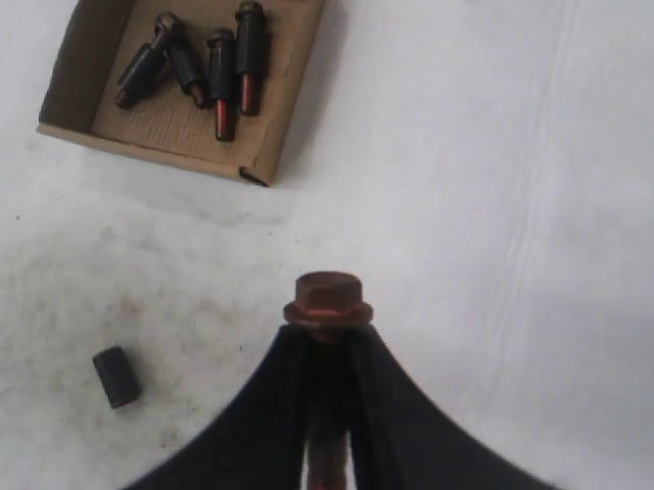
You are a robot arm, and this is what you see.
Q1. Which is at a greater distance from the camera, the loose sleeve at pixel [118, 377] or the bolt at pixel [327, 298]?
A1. the loose sleeve

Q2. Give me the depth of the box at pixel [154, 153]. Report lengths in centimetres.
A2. 29.7 cm

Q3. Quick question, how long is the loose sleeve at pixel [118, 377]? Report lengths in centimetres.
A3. 3.5 cm

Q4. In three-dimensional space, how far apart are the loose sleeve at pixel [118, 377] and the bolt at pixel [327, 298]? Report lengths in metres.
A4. 0.249 m

